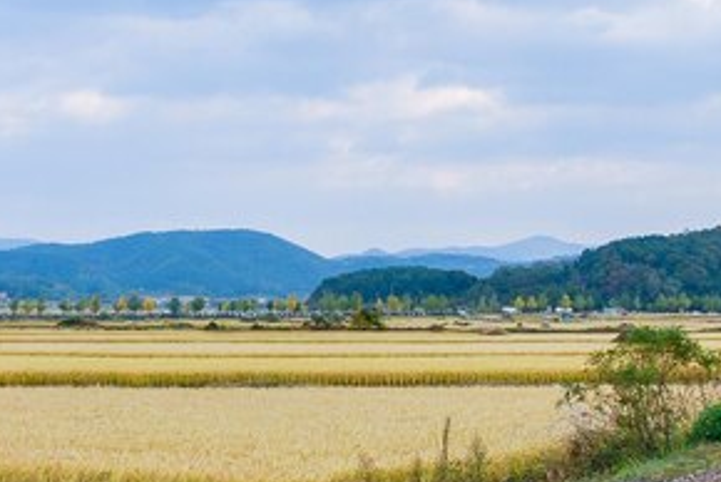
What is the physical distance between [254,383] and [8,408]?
1395 cm

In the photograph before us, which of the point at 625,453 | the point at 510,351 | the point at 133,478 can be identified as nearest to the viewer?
the point at 133,478

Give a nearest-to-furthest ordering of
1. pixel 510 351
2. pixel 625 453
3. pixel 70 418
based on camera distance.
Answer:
pixel 625 453
pixel 70 418
pixel 510 351

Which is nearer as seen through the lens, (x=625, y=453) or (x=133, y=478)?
(x=133, y=478)

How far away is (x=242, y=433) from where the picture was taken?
25170mm

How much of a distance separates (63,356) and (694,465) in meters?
44.2

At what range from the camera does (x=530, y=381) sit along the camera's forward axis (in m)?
45.1

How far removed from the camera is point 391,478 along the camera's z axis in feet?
61.8

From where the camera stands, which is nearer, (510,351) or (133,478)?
(133,478)

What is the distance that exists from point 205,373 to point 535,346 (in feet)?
99.0

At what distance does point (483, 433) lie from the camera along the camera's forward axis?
25118 millimetres

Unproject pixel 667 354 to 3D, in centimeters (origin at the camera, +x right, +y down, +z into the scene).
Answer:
(584, 216, 2444)

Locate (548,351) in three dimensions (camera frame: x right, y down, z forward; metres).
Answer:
(9.33, 5.51, 63.89)

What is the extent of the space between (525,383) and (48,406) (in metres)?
17.8

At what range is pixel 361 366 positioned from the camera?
4962cm

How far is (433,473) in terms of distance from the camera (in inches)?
747

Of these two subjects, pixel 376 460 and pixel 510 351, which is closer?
pixel 376 460

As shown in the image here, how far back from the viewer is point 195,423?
27628 millimetres

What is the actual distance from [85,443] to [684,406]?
1155 cm

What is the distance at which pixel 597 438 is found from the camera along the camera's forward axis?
2344 cm

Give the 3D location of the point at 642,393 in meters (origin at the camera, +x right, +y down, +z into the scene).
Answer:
(5.23, 2.84, 23.75)

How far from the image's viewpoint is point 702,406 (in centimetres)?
2653

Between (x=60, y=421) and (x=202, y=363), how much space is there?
23.0 metres
